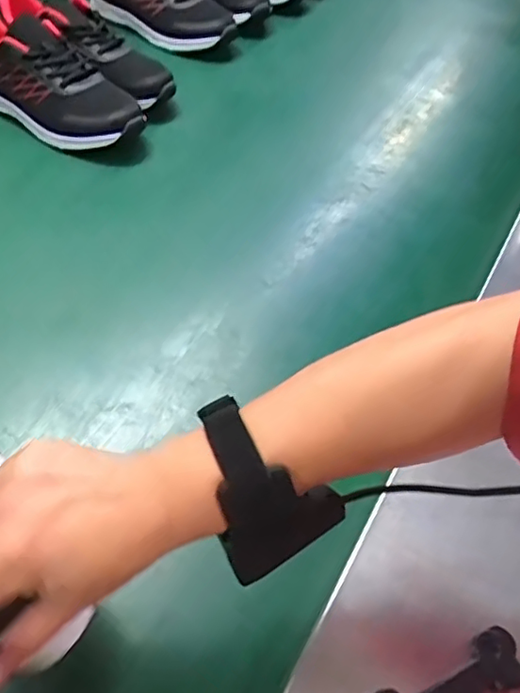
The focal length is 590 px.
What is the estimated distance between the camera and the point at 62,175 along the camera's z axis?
2.240 ft

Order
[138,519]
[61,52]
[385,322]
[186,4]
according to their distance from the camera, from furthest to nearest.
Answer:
[186,4] → [61,52] → [385,322] → [138,519]

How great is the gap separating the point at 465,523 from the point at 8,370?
1.281ft

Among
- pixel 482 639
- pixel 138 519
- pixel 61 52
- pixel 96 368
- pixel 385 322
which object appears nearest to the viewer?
pixel 138 519

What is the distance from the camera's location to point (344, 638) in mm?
373

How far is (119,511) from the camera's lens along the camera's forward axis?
10.53 inches

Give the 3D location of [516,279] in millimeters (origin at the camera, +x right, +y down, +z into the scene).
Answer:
(341, -88, 796)

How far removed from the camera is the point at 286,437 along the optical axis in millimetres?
274

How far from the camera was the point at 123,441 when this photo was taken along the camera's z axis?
0.46 meters

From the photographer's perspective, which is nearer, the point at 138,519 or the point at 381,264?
the point at 138,519

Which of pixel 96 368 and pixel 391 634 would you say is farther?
pixel 96 368

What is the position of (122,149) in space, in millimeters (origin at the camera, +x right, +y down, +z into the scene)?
(-168, -239, 728)

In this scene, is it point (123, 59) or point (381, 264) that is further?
point (123, 59)

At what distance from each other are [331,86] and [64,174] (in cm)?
53.2

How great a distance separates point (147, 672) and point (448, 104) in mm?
962

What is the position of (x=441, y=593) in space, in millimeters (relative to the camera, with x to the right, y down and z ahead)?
(122, 167, 393)

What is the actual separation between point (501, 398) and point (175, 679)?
26.7 centimetres

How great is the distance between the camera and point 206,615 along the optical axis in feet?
1.24

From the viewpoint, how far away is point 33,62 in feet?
2.30

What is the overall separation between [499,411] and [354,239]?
1.308ft

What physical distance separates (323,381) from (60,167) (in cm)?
53.7

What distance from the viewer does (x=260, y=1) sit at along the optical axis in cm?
103.6

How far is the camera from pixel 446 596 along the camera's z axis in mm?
393
